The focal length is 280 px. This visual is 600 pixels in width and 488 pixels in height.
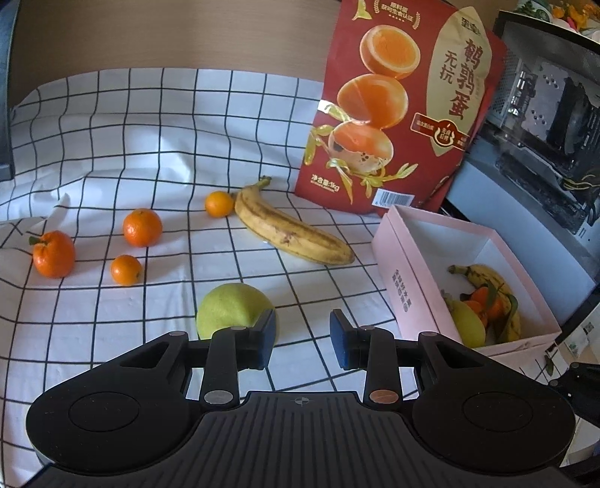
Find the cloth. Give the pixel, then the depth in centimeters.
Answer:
(150, 150), 28.4 centimeters

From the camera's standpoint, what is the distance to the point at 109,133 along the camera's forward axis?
0.26 m

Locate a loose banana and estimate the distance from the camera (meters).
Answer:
(293, 233), 0.287 meters

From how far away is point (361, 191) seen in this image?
0.37 metres

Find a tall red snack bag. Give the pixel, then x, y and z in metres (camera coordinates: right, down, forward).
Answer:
(401,101), at (0.124, -0.180, 0.295)

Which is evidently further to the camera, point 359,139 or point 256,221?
point 359,139

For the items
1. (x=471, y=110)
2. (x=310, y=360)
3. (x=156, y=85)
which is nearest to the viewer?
(x=310, y=360)

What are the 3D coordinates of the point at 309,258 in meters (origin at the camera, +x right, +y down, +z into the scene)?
(0.010, 0.009, 0.290)

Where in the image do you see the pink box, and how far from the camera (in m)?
(398, 270), 0.274 m

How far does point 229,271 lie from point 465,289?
296mm

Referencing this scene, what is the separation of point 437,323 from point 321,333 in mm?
100

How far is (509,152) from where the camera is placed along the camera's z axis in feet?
1.22

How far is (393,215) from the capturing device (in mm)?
304

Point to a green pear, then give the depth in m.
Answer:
(231, 312), 0.168 m

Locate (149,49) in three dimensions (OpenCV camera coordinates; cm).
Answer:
(-18.8, -24.9, 24.8)

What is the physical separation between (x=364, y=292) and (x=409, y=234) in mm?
76

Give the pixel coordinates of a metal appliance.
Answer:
(544,94)

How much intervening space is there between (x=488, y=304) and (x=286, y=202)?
0.952 feet

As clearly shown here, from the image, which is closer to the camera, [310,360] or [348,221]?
[310,360]

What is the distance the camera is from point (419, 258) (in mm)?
241

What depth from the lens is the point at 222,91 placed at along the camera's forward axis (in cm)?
31.9

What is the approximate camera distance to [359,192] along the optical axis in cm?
37.2

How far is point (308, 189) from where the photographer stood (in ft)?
1.28
